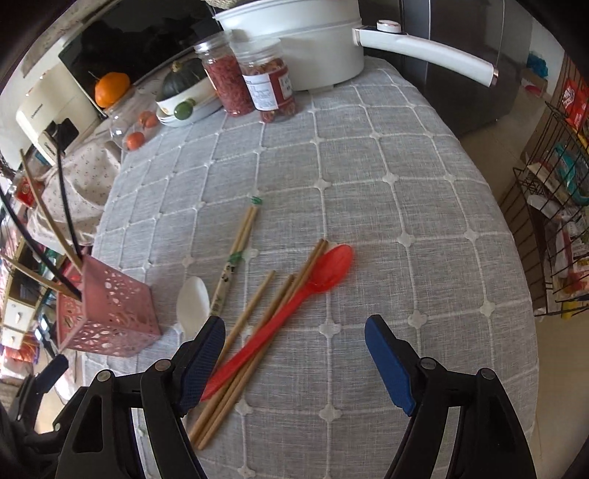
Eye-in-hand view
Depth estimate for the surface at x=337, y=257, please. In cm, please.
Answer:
Approximately 18.3 centimeters
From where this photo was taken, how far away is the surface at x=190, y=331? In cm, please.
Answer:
Approximately 19.3 centimeters
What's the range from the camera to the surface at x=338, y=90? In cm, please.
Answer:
Approximately 27.8 centimeters
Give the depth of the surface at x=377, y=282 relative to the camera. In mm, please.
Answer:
Approximately 177 millimeters
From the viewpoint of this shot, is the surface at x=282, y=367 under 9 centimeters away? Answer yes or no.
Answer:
No
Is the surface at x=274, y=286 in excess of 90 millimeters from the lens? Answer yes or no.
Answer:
Yes
